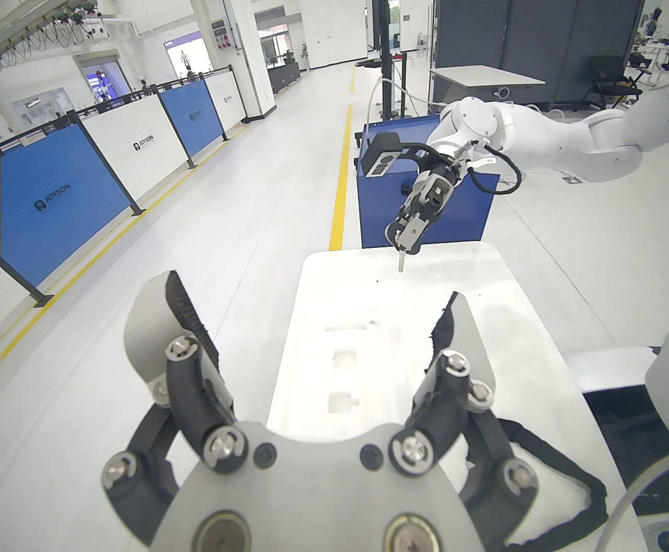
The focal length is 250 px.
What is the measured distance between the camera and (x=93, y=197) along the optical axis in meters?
2.507

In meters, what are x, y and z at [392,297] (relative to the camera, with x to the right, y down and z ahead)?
(0.195, 0.046, 0.677)

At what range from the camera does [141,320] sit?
88 millimetres

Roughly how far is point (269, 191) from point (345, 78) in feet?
18.521

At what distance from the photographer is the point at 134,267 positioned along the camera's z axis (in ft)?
7.057

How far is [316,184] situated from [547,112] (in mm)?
3798

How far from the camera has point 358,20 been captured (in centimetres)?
595.7

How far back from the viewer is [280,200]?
256.6 cm

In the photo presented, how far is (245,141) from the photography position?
4.530m

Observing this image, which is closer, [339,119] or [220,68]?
[339,119]

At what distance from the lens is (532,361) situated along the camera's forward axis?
486 millimetres

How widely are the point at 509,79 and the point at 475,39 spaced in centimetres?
188.1

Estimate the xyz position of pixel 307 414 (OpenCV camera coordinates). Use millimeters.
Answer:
(-24, 252, 468)

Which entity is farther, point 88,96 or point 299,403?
point 88,96

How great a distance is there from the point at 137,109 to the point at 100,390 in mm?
3437

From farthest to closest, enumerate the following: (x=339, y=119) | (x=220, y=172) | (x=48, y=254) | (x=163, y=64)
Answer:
(x=163, y=64) → (x=339, y=119) → (x=220, y=172) → (x=48, y=254)

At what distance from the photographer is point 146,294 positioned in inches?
3.80

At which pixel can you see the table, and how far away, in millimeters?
(500, 293), 622 millimeters
